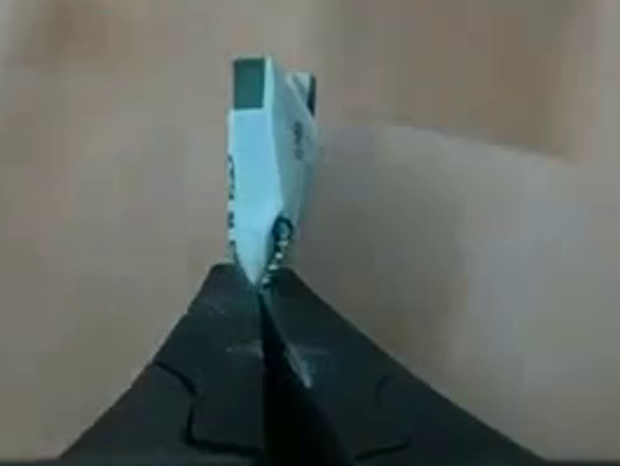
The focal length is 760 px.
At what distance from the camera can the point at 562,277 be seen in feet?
0.39

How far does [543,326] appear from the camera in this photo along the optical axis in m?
0.12

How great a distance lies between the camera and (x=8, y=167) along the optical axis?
115mm

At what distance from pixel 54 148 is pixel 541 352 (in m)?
0.08

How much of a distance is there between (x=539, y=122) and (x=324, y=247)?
0.04 metres

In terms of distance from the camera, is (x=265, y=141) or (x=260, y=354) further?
(x=265, y=141)

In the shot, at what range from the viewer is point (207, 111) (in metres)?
0.12

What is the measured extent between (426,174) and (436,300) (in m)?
0.02

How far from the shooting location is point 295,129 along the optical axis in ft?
0.36

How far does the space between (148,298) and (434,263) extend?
0.04 m

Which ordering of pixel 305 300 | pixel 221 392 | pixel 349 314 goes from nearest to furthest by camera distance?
pixel 221 392, pixel 305 300, pixel 349 314

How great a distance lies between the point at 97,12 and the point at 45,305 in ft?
0.16

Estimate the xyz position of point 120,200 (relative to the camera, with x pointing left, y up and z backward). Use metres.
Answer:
(0.030, 0.005, -0.116)

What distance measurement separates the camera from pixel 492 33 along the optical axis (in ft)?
0.41

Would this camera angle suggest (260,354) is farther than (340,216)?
No

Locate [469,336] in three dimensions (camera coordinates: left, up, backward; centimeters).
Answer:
(-2.3, -1.5, -11.7)

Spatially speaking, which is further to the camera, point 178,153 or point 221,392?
point 178,153

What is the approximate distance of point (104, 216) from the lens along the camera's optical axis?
0.12 metres

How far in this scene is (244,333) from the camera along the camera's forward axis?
84 mm

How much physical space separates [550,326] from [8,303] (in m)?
0.08

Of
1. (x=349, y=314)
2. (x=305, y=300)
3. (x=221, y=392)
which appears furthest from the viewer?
(x=349, y=314)

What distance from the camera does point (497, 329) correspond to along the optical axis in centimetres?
11.8

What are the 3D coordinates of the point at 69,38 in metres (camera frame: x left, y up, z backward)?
(0.040, 0.032, -0.119)
